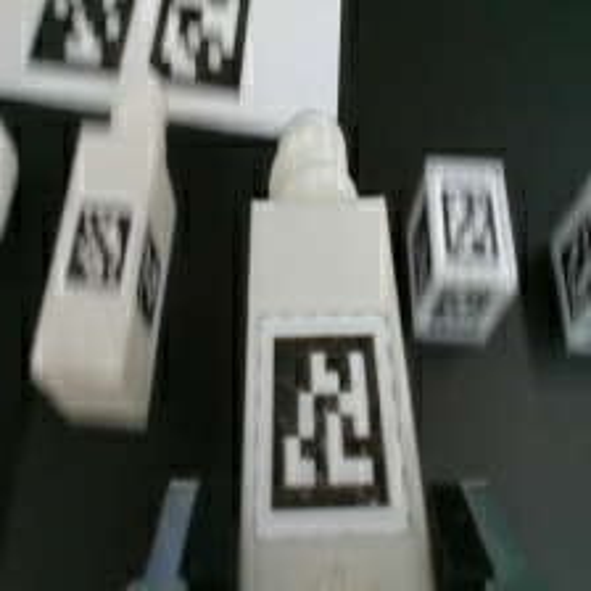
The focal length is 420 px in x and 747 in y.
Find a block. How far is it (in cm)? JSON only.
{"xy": [463, 265], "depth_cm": 15.7}
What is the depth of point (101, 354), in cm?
14.1
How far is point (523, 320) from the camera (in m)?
0.184
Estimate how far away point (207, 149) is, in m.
0.202
